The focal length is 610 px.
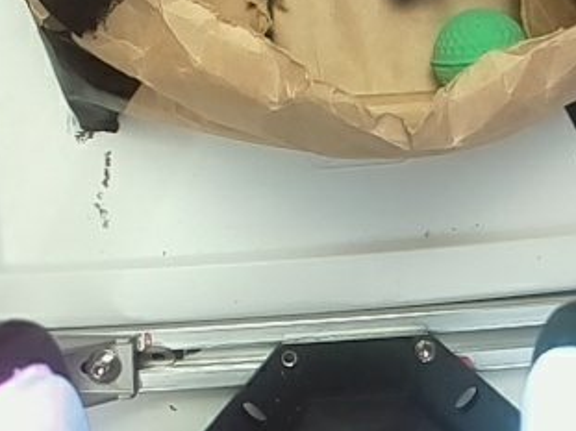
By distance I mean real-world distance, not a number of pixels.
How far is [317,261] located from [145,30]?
0.149m

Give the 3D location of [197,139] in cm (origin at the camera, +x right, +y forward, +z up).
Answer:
(-4.3, 28.7, 3.5)

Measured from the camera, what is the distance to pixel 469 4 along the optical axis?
274 millimetres

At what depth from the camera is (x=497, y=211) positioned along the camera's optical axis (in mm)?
281

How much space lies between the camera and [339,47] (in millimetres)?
277

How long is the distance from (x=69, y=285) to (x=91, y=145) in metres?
0.067

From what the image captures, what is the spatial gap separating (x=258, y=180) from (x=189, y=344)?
0.082 m

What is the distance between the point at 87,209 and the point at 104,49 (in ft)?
0.410

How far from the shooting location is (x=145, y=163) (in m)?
0.288

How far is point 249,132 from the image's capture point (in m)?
0.185

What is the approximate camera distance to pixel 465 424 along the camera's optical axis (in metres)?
0.262

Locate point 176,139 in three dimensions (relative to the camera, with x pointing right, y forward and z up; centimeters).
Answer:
(-5.2, 28.7, 3.5)

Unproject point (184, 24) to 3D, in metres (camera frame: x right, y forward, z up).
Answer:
(-0.028, 0.161, 0.051)

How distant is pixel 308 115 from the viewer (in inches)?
6.33

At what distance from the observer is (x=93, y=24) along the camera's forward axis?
0.173 metres

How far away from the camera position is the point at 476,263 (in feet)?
0.926

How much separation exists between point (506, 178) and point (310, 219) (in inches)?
3.63

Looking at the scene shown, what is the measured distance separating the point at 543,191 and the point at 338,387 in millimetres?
128
